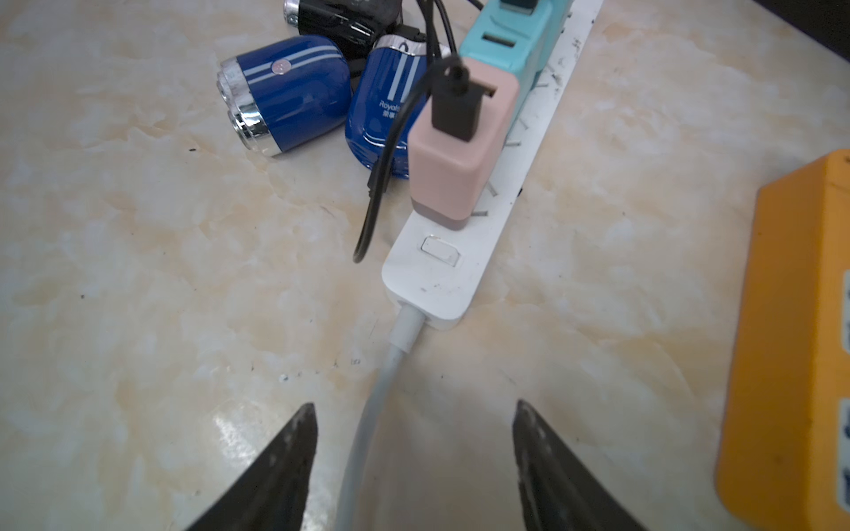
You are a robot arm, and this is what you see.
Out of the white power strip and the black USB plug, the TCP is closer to the white power strip.
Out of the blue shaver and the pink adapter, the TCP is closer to the pink adapter.
